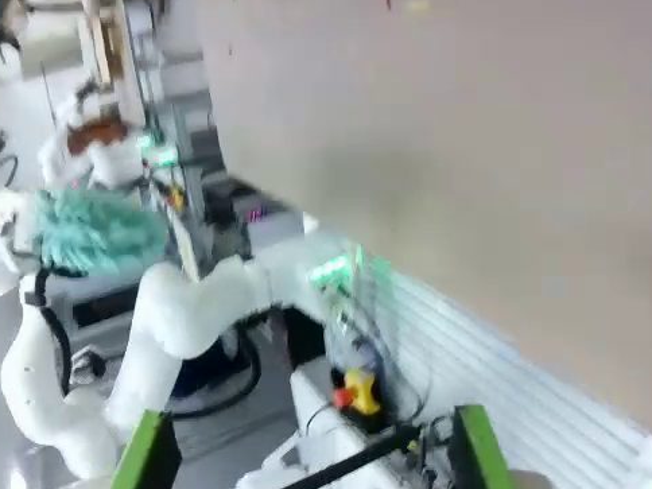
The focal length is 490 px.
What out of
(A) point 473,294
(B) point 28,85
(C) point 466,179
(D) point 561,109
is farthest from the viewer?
(B) point 28,85

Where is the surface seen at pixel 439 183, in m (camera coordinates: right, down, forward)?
(0.101, -0.054, 0.422)

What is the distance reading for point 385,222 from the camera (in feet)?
1.71

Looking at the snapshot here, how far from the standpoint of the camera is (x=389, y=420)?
97.5 centimetres

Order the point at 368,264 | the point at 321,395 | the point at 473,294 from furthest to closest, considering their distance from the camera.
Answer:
the point at 321,395 → the point at 368,264 → the point at 473,294

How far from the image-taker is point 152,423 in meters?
0.11

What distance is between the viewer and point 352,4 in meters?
0.45

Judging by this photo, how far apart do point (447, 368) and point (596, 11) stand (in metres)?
0.61

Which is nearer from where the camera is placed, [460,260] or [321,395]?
[460,260]

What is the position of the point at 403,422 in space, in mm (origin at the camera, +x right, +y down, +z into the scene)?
(160, 358, 934)

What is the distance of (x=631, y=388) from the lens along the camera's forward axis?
0.28 m

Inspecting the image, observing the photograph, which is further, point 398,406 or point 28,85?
point 28,85

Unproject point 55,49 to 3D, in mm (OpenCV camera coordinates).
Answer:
(-2915, -2214, 4475)

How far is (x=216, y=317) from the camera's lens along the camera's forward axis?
2.681 feet

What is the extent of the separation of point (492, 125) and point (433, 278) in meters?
0.18

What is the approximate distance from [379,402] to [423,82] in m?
0.74

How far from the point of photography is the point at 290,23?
22.61 inches

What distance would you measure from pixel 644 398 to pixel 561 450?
0.33 metres

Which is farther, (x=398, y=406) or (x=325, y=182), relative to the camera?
(x=398, y=406)

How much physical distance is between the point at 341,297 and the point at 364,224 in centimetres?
38.1

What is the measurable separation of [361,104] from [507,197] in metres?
0.20

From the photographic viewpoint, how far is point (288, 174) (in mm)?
723

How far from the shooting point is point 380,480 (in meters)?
0.87
